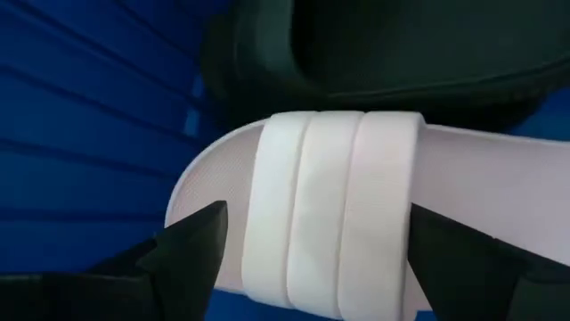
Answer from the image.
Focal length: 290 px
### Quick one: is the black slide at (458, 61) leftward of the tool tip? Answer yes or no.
No

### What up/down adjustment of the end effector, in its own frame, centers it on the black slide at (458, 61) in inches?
Moving 2.2 inches up aligns it.

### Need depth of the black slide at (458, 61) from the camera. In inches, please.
That's 4.8 inches.

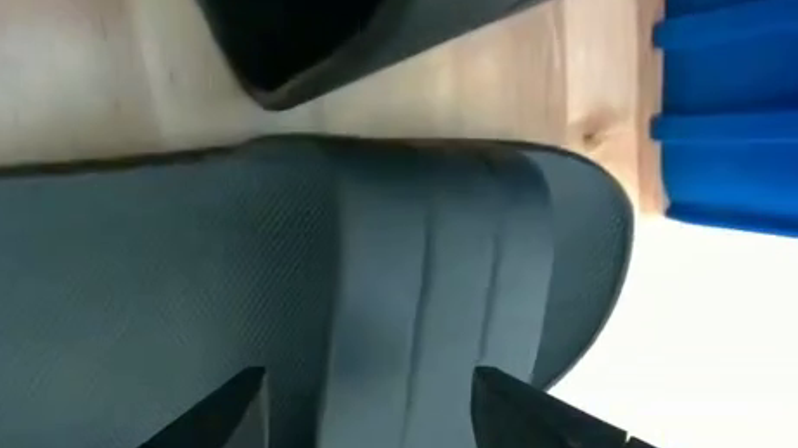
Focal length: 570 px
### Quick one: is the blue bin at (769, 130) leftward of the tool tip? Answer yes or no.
No

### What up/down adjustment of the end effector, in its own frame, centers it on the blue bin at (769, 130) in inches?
Moving 1.7 inches up aligns it.

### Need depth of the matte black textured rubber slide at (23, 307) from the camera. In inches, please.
That's 5.2 inches.

